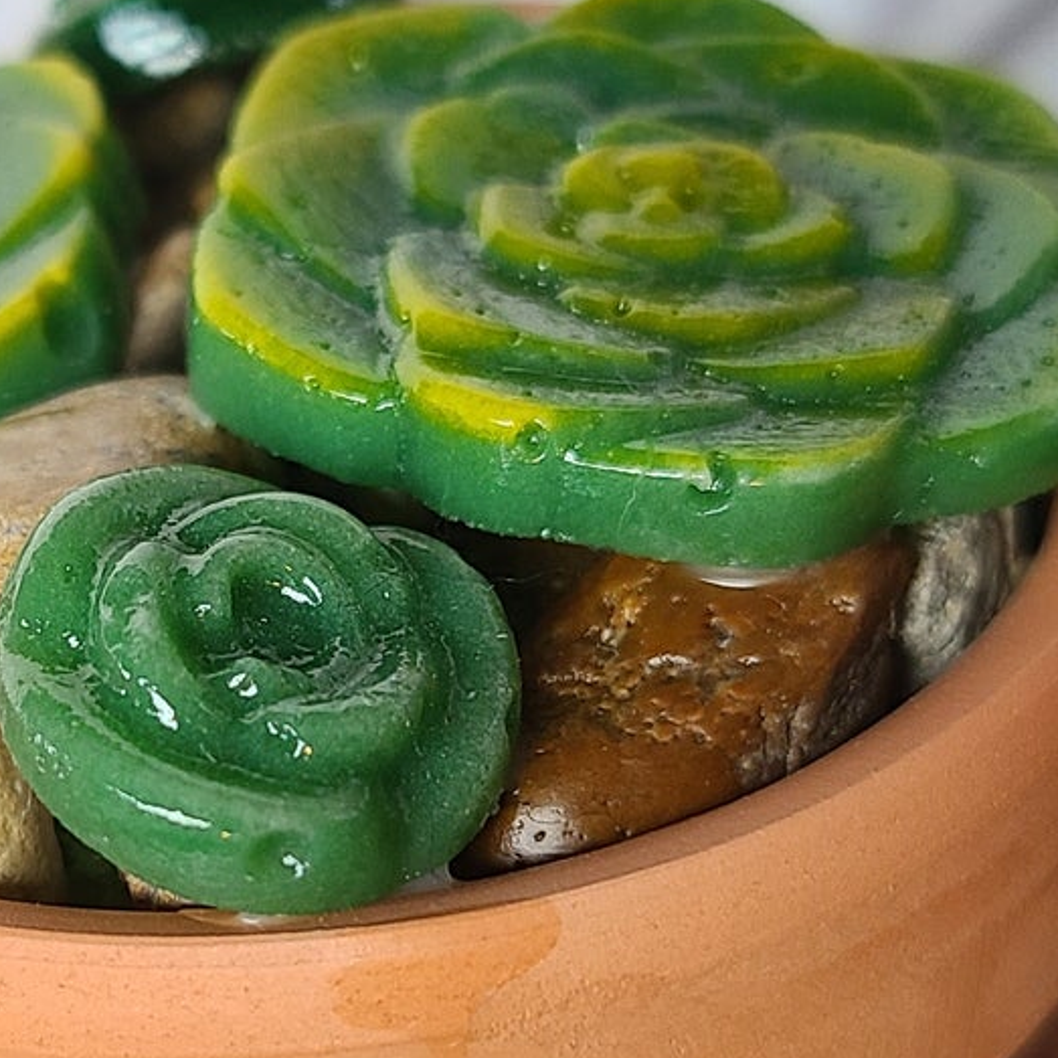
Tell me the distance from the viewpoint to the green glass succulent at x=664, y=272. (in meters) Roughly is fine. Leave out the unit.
0.27
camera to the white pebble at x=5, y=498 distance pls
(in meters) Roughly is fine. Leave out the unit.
0.28
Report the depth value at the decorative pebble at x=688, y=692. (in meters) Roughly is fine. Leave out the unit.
0.27
